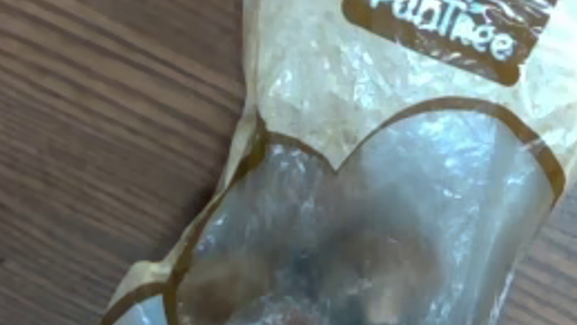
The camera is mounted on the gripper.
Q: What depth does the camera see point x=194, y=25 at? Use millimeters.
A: That's 277 millimeters.
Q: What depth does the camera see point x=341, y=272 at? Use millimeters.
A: That's 238 millimeters.
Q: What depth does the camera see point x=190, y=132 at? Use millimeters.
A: That's 279 millimeters.
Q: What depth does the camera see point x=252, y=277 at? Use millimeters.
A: That's 240 millimeters.
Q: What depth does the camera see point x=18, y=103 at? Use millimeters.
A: That's 287 millimeters.
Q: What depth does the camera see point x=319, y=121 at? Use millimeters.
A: That's 240 millimeters.
